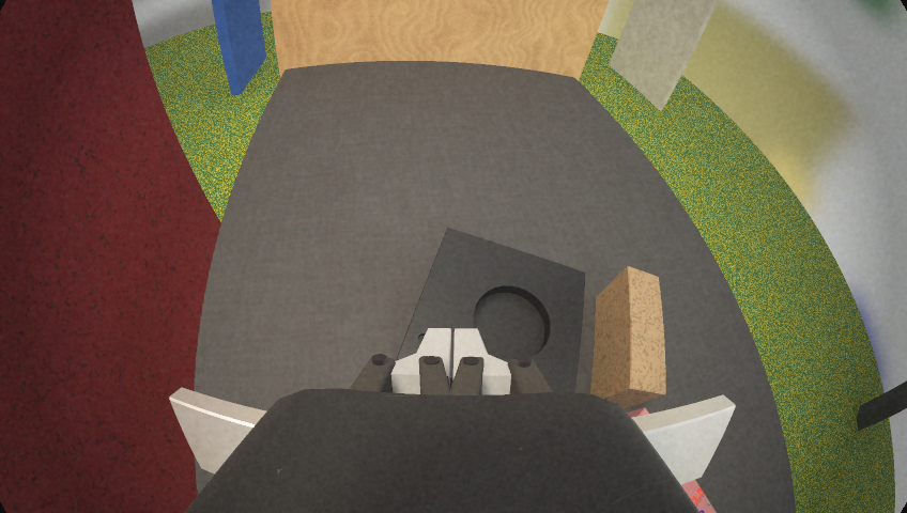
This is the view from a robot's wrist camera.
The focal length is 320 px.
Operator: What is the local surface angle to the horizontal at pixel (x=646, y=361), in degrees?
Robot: 0
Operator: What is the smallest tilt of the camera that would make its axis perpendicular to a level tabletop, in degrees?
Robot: 35
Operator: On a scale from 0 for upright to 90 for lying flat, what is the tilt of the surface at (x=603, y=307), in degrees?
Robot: 0
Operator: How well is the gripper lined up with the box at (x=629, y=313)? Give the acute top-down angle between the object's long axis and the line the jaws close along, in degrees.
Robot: 76
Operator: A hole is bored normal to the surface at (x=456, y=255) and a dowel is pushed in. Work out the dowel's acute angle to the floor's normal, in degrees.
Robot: 0
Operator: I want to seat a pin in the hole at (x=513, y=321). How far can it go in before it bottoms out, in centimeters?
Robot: 1.0
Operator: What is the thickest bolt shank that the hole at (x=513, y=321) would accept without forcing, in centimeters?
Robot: 5.1
